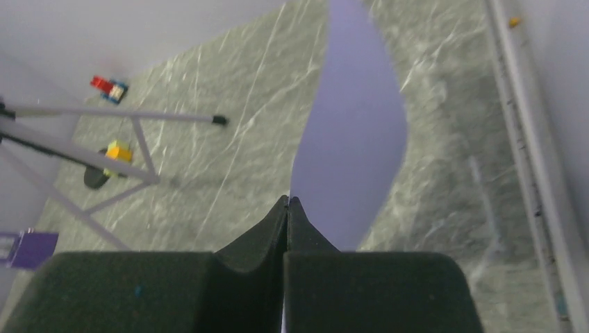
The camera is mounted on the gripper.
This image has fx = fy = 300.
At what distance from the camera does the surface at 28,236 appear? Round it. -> I'd estimate 70 centimeters.
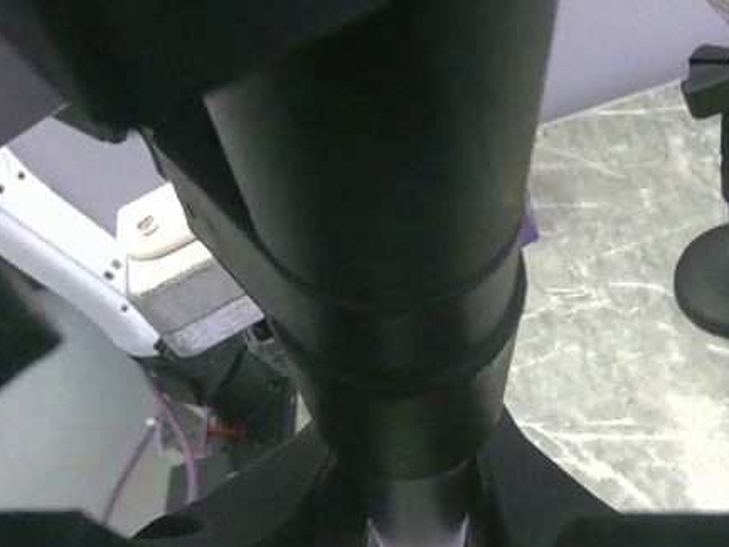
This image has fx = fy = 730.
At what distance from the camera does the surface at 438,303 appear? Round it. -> I'd estimate 8 centimeters.
